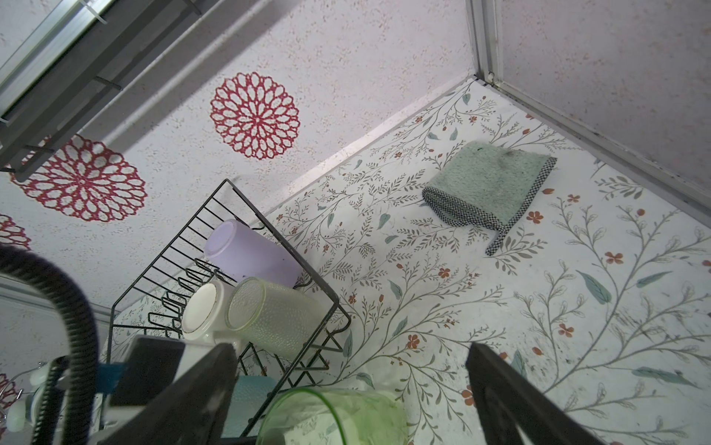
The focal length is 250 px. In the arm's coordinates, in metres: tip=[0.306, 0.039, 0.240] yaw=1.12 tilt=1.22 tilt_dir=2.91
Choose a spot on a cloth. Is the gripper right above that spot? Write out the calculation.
Cloth: pixel (482, 190)
Going straight down, the gripper lands at: (468, 407)
Error right in the picture ≈ 0.088 m
Error up in the picture ≈ 0.224 m
Picture right, in the arm's axes = (cos(yaw), sin(yaw)) = (cos(1.12), sin(1.12)) = (0.436, 0.900)
Picture up, in the arm's axes = (-sin(yaw), cos(yaw)) = (-0.900, 0.436)
Move = error right × picture right + error up × picture up = 0.088 × (0.436, 0.900) + 0.224 × (-0.900, 0.436) = (-0.163, 0.177) m
New position = tip + move = (0.306, 0.039) + (-0.163, 0.177) = (0.143, 0.216) m
Length of the move = √((-0.163)² + 0.177²) = 0.241 m
Lined up (within 0.02 m)? 0.241 ≥ 0.02, so no
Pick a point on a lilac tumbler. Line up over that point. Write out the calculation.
Lilac tumbler: pixel (245, 255)
Going straight down, the gripper lands at: (468, 407)
Error right in the picture ≈ -0.230 m
Error up in the picture ≈ 0.167 m
Picture right, in the arm's axes = (cos(yaw), sin(yaw)) = (cos(1.12), sin(1.12)) = (0.436, 0.900)
Picture up, in the arm's axes = (-sin(yaw), cos(yaw)) = (-0.900, 0.436)
Move = error right × picture right + error up × picture up = -0.230 × (0.436, 0.900) + 0.167 × (-0.900, 0.436) = (-0.251, -0.134) m
New position = tip + move = (0.306, 0.039) + (-0.251, -0.134) = (0.055, -0.095) m
Length of the move = √((-0.251)² + (-0.134)²) = 0.285 m
Lined up already (within 0.02 m)? 0.285 ≥ 0.02, so no
